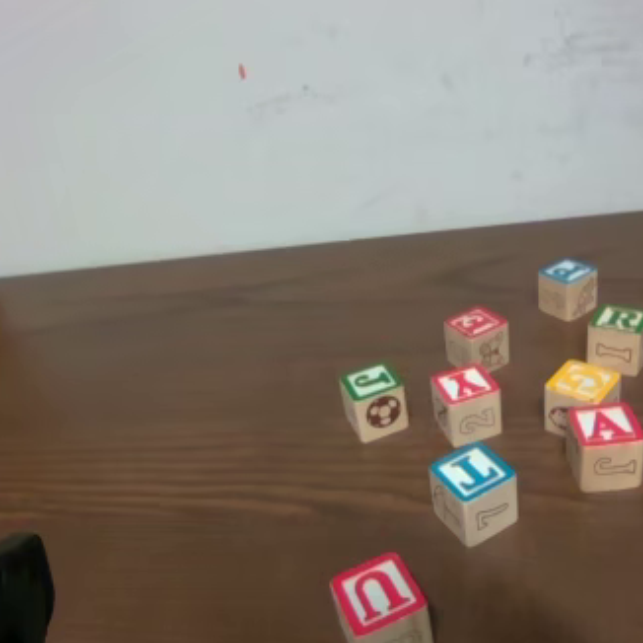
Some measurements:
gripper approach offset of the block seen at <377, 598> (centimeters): 11
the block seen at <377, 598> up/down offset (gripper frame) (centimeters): 12 down
